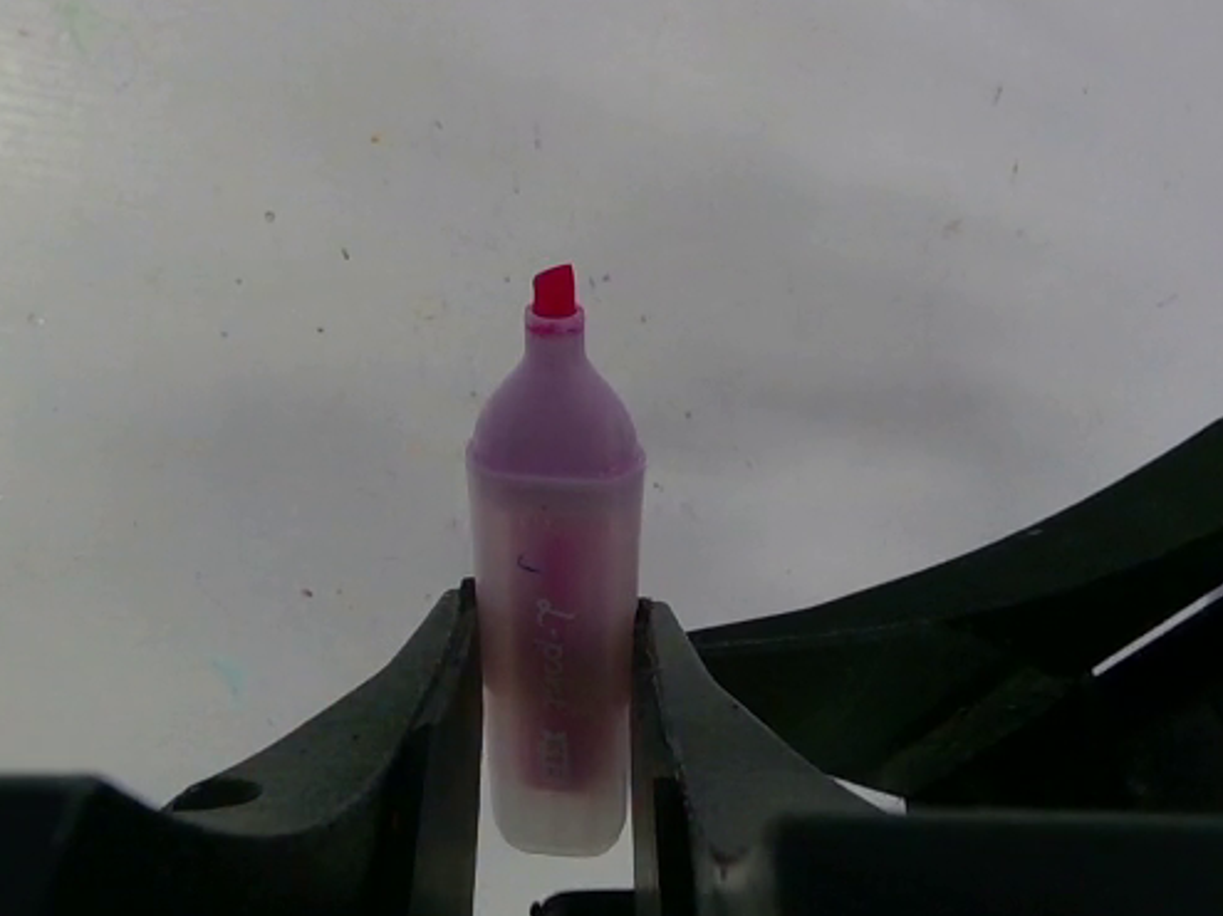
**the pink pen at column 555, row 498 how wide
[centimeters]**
I'd estimate 2.2 centimeters.

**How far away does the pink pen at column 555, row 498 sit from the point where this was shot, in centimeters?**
Roughly 12.5 centimeters from the viewpoint.

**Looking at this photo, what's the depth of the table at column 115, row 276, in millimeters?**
It's 290 millimeters away.

